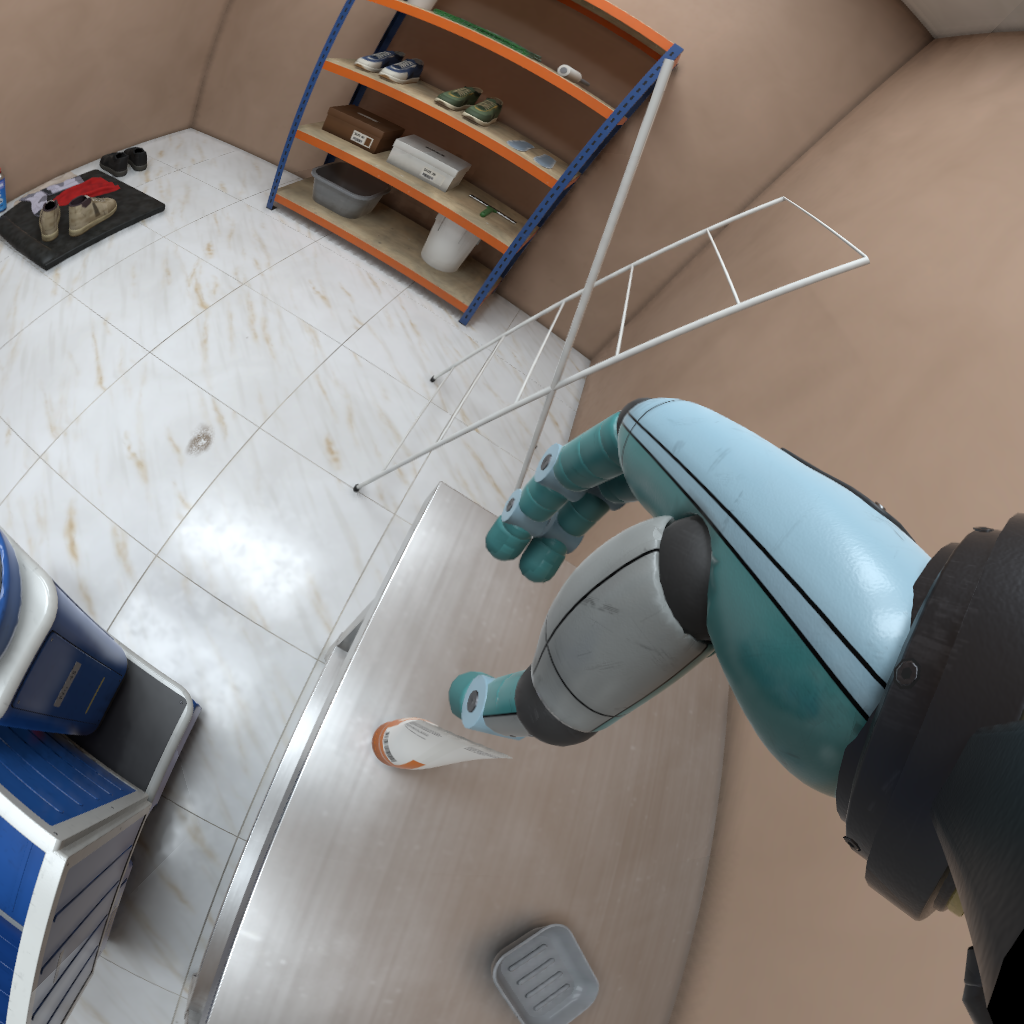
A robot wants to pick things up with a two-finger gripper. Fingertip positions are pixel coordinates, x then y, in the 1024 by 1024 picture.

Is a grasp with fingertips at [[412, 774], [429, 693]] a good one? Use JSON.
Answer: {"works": true}

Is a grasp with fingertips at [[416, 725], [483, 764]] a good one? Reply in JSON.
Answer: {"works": false, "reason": "finger_hits_object"}

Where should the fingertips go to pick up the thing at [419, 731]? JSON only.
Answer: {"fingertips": [[434, 714], [464, 775]]}

